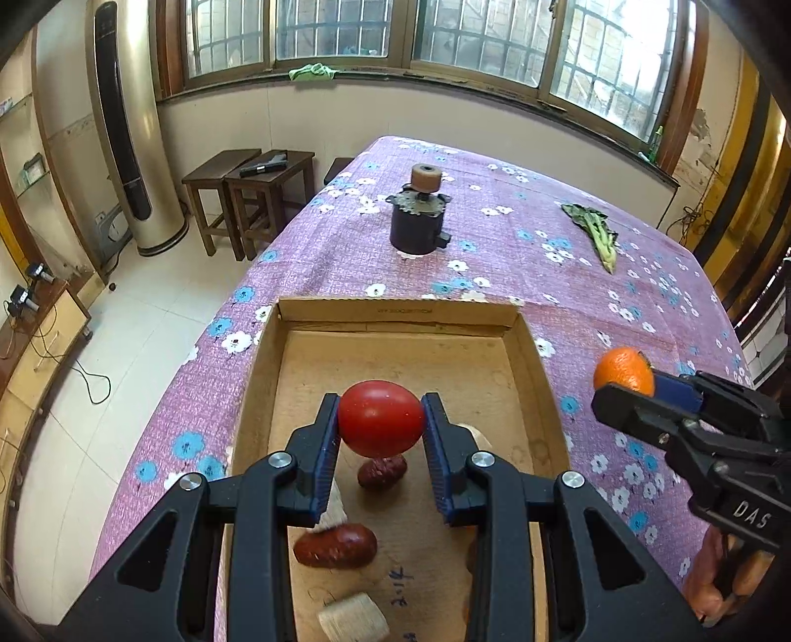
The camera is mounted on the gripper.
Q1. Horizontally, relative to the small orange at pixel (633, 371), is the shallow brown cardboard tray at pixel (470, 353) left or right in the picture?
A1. left

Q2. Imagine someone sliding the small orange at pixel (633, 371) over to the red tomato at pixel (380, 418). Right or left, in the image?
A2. left

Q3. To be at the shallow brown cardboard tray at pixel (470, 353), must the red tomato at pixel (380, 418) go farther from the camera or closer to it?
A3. farther

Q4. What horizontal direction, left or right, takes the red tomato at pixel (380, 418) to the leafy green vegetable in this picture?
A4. right

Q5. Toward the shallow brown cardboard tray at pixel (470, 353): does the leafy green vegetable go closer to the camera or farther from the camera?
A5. closer

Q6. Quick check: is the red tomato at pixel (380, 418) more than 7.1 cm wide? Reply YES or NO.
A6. NO

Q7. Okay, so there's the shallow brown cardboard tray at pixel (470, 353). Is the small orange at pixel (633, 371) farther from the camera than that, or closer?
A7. closer

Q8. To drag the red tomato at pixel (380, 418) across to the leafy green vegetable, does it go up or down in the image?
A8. up

